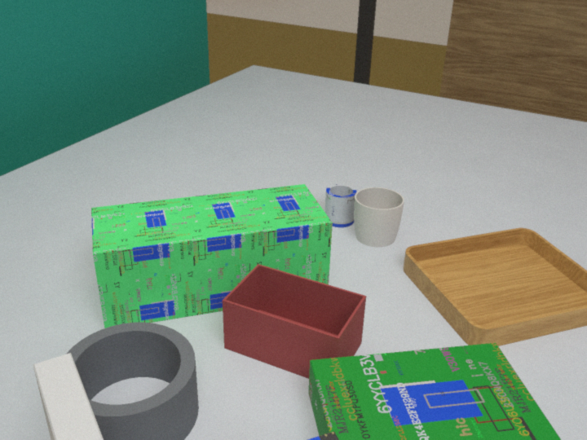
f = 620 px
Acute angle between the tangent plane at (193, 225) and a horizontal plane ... 0 degrees
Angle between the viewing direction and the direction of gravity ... 61 degrees
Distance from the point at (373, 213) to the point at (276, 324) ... 8.4 inches
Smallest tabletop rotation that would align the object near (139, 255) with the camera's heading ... 72 degrees
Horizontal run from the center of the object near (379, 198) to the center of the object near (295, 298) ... 8.3 inches
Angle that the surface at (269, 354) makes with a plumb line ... 0 degrees
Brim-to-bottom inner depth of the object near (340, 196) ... 1.3 inches
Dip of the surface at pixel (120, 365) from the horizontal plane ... 90 degrees
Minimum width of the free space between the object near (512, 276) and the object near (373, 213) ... 1.4 inches
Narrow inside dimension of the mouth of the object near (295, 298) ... 2.3 inches
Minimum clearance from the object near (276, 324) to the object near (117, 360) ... 1.9 inches
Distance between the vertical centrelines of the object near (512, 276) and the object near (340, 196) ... 8.1 inches
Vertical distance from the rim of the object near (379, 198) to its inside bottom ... 1.7 inches
